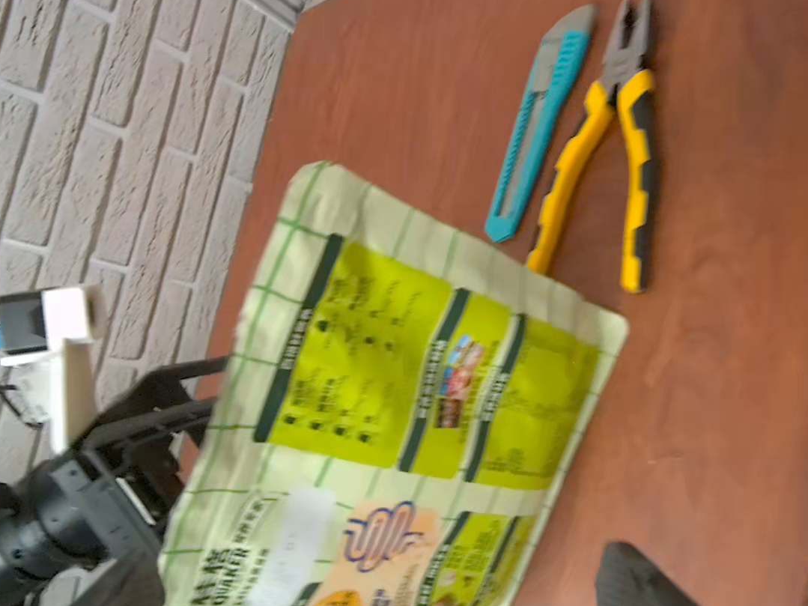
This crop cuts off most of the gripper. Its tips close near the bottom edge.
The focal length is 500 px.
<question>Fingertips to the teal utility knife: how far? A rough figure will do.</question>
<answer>about 364 millimeters</answer>
